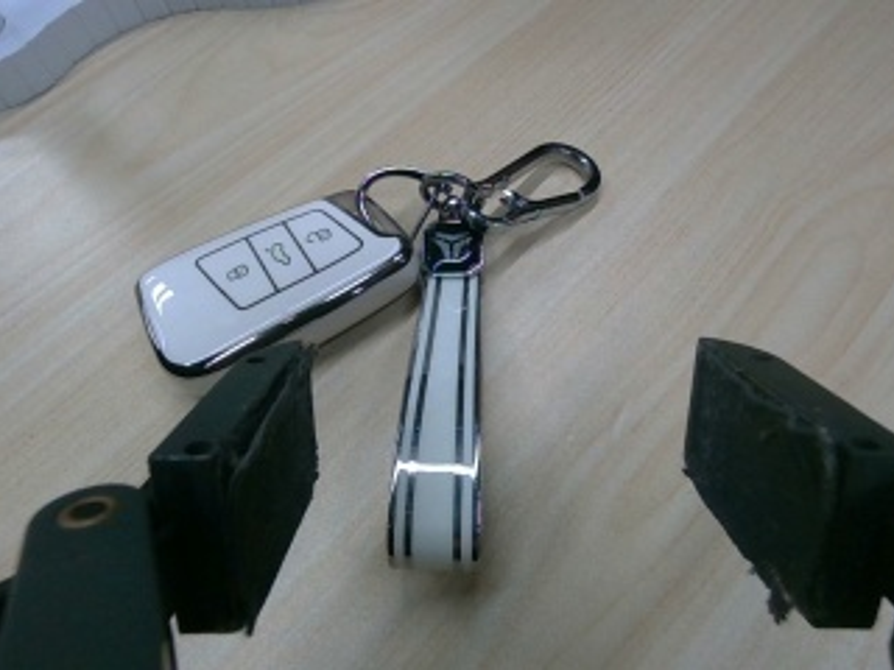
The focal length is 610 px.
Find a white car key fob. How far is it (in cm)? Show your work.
Position in the image: (300, 272)
Opposite edges: (148, 333), (408, 238)
Size in the image = √((408 − 148)² + (333 − 238)²) = 277 px
Actual size ≈ 6.5 cm
Depth = focal length × actual size / size in the image = 610 × 6.5 / 277 = 14.3 cm
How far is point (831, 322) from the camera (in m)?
0.15
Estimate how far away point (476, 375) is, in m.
0.13
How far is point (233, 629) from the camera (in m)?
0.07
